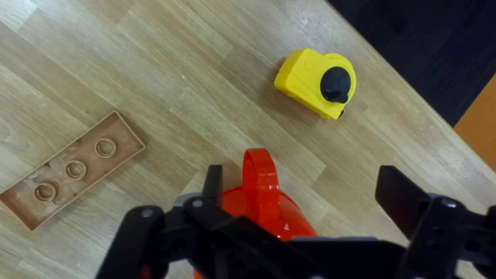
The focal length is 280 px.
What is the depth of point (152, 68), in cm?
25.1
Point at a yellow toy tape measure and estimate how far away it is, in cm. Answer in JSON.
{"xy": [306, 83], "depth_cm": 24.1}
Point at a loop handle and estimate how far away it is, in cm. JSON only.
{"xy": [268, 190], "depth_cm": 18.9}
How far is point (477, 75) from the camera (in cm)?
120.7
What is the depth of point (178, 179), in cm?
26.4
